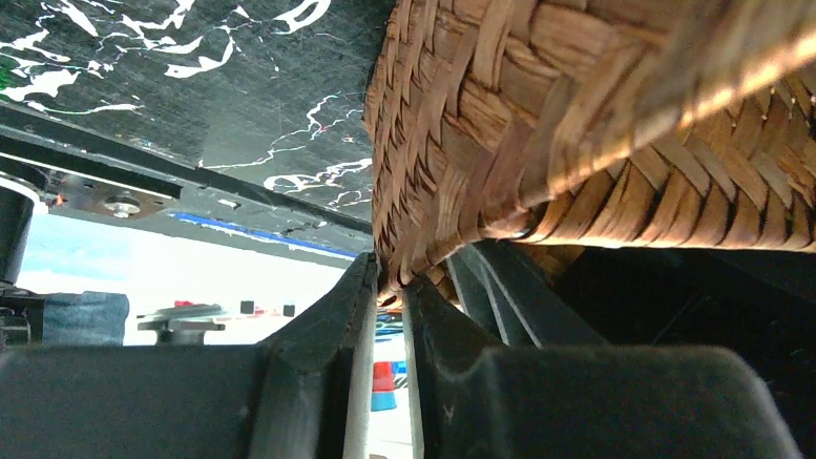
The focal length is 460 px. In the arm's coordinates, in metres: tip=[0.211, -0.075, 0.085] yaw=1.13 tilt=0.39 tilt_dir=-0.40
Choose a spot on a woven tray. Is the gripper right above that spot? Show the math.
Woven tray: pixel (608, 94)
Going straight down, the gripper lands at: (386, 79)
Gap right in the picture ≈ 0.032 m
Gap up in the picture ≈ 0.092 m (measured in the arm's xy plane; from this camera angle, the point appears below the landing spot)
Picture right, in the arm's axes = (cos(yaw), sin(yaw)) = (cos(1.13), sin(1.13)) = (0.427, 0.904)
Picture up, in the arm's axes = (-sin(yaw), cos(yaw)) = (-0.904, 0.427)
Move = gap right * picture right + gap up * picture up = 0.032 * (0.427, 0.904) + 0.092 * (-0.904, 0.427) = (-0.070, 0.068) m
Target = tip + move = (0.211, -0.075) + (-0.070, 0.068) = (0.141, -0.007) m
Length of the move = sqrt((-0.070)^2 + 0.068^2) = 0.098 m
Lined up (within 0.02 m)? 0.098 >= 0.02, so no
